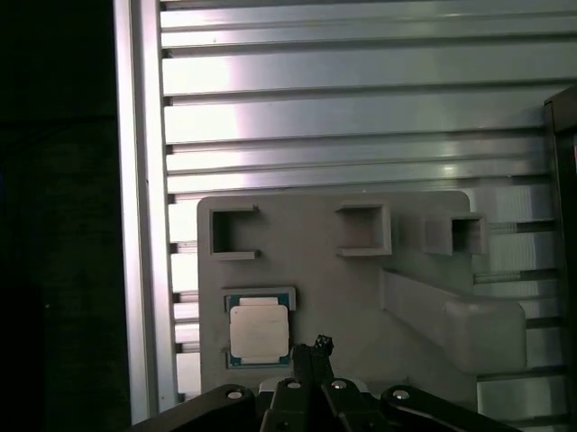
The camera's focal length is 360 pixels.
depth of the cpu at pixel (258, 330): 10.4 inches
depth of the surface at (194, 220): 11.3 inches
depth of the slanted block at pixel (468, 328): 5.6 inches
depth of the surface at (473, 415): 3.8 inches
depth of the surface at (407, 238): 11.2 inches
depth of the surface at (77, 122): 43.8 inches
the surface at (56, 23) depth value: 43.9 inches
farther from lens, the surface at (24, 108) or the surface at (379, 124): the surface at (24, 108)
